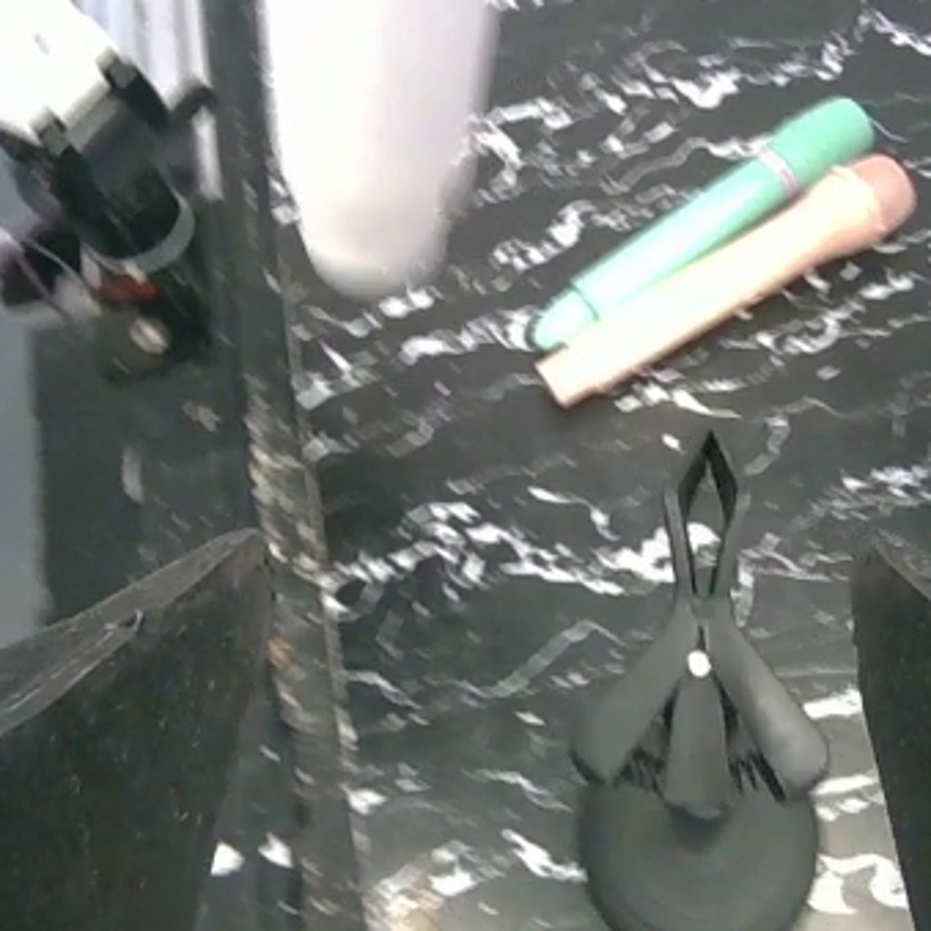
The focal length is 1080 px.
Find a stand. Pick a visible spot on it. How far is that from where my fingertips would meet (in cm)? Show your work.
Where the fingertips would meet: at (556, 560), depth ~ 14.9 cm
Stand: at (704, 762), depth ~ 21.3 cm
Forward = object depth - fingertip depth = 21.3 - 14.9 = 6.4 cm
Right of the fingertips ~ 2.9 cm
Down from the fingertips ~ 4.8 cm
Distance = sqrt(forward**2 + right**2 + down**2) = sqrt(6.4**2 + 2.9**2 + 4.8**2) = 8.5 cm
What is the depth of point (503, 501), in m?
0.577
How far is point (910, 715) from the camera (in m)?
0.123
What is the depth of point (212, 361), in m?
0.641
